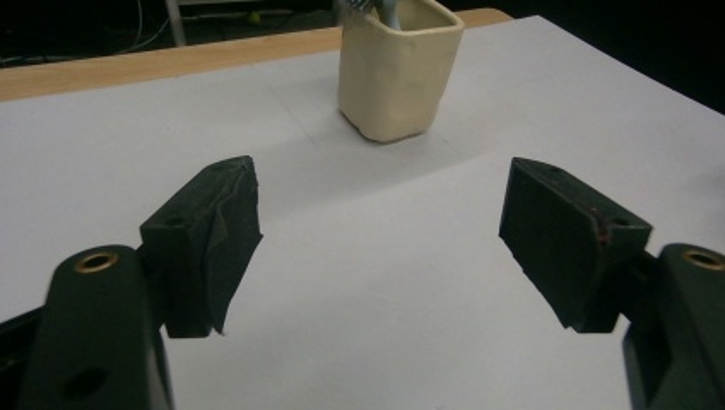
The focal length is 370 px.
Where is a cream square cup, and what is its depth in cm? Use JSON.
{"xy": [395, 62], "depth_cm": 28.6}
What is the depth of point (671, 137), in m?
0.439
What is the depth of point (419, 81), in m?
0.309
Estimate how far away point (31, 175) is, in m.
0.274
